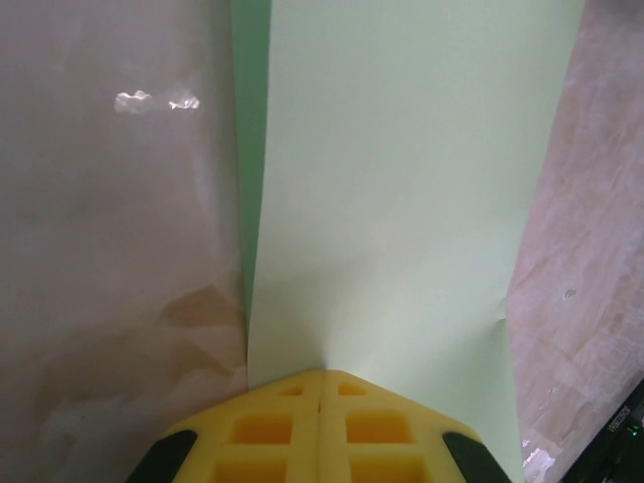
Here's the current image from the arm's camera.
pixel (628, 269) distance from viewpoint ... 8 inches
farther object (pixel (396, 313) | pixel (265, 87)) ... Pixel (396, 313)
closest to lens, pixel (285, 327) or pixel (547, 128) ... Pixel (285, 327)
